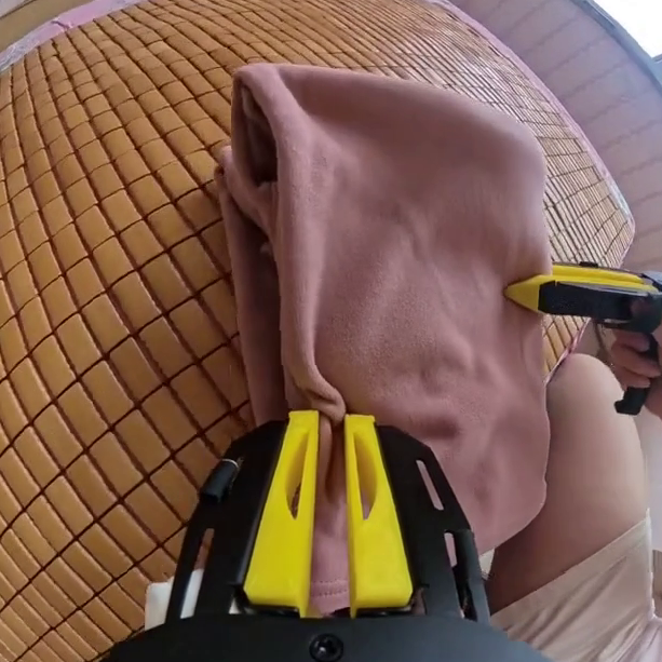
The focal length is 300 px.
Q1. how far past point 220,160 is point 550,526, depth-wise
A1. 3.6 cm.

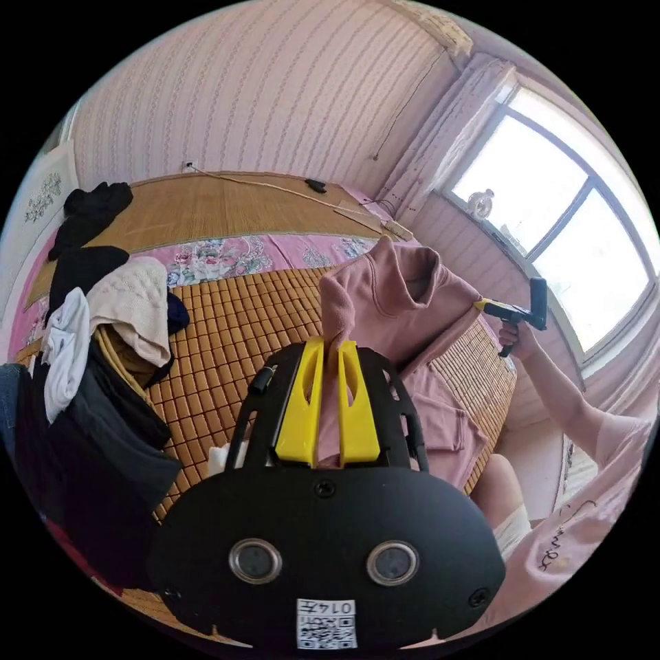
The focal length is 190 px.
Q2. how far past point 458,403 is point 494,296, depth-wise
A2. 74.6 cm.

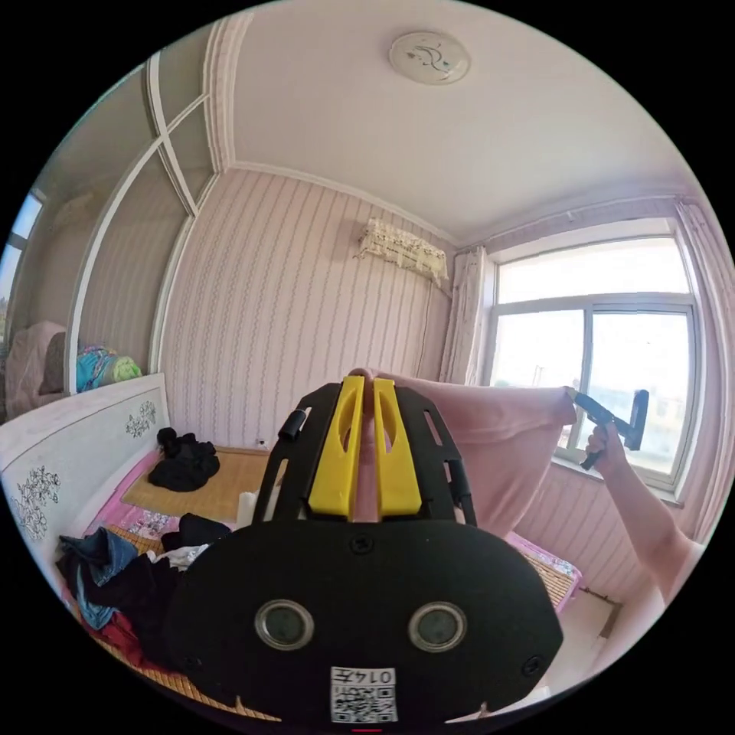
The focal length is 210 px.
Q3. how far past point 394,498 is point 401,368, depth-wise
A3. 213.3 cm.

